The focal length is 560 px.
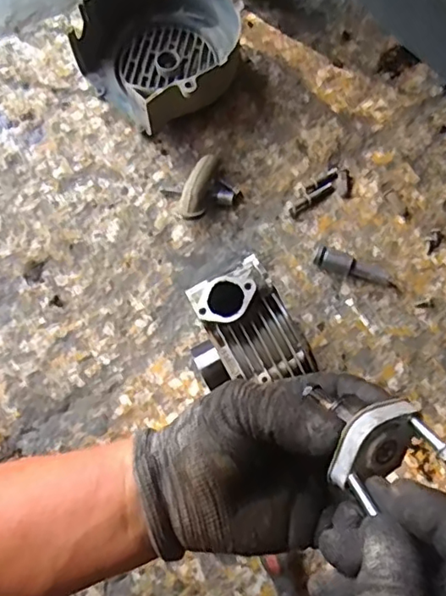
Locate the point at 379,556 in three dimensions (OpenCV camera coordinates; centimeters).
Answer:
(6.1, 10.1, 22.6)

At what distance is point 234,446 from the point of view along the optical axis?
280mm

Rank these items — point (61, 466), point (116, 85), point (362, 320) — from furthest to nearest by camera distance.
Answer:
point (116, 85)
point (362, 320)
point (61, 466)

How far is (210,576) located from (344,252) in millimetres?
333

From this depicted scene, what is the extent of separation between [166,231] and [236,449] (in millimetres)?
359

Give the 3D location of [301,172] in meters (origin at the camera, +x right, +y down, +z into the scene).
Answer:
(0.088, -0.141, 0.621)

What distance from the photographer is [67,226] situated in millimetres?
605

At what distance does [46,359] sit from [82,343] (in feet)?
0.13

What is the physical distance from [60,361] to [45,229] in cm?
14.6

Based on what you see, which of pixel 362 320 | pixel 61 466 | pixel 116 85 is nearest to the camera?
pixel 61 466

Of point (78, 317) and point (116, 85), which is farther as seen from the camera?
point (116, 85)

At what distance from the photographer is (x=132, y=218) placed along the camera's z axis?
605mm

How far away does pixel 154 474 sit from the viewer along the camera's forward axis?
0.979 feet

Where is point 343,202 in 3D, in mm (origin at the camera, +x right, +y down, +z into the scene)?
(131, -105, 609)

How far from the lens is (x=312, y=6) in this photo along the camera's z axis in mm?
674

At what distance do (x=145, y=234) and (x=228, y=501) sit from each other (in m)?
0.36

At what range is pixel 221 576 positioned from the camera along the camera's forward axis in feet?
1.68

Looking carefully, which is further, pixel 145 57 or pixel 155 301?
pixel 145 57

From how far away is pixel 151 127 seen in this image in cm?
61.3

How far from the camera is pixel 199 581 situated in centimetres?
51.0

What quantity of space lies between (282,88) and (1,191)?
341mm

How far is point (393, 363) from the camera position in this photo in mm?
560
